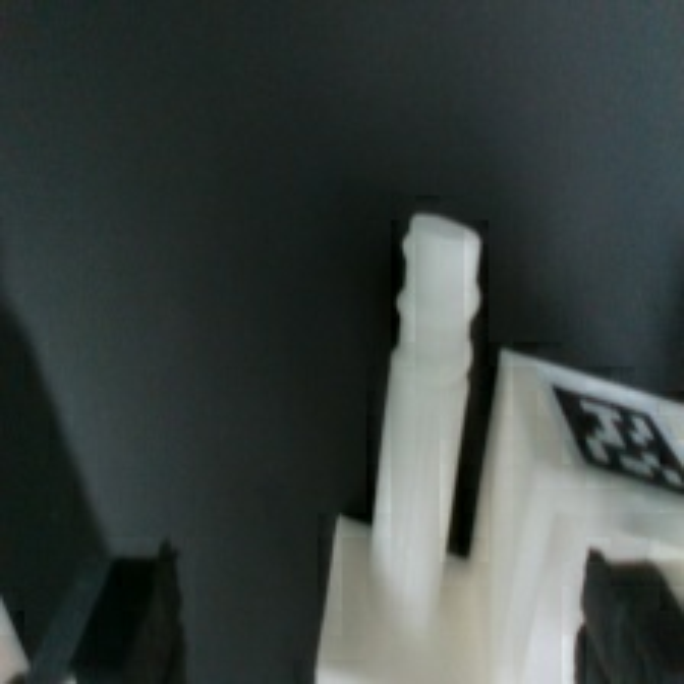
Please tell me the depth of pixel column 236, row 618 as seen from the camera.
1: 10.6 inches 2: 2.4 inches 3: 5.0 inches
3

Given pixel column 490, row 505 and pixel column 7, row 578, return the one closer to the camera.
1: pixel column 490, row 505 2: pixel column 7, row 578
1

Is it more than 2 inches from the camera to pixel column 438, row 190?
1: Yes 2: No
1

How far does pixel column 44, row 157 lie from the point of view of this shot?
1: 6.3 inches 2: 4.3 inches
2

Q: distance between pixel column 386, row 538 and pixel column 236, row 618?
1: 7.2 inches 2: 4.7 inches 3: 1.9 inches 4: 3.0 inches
3

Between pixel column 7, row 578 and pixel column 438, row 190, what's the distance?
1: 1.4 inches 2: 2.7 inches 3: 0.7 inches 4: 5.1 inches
4

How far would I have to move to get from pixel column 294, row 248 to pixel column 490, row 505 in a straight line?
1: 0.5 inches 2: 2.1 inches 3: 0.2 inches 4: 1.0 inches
2

